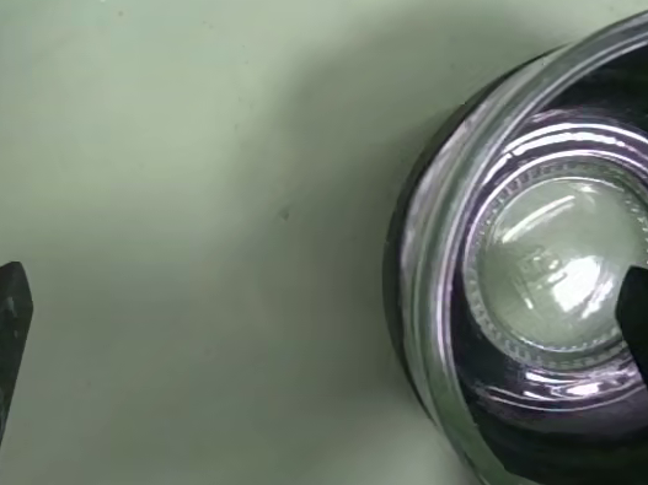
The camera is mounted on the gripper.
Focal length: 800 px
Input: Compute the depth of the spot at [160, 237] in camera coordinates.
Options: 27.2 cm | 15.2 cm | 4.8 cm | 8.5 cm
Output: 15.2 cm
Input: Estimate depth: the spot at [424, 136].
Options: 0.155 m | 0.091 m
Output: 0.155 m
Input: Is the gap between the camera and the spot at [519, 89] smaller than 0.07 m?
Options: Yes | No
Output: No
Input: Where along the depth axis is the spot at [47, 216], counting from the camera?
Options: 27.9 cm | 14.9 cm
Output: 14.9 cm
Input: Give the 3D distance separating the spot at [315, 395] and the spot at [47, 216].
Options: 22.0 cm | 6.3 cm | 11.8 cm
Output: 6.3 cm
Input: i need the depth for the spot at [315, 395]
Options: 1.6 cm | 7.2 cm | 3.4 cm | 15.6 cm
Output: 15.6 cm
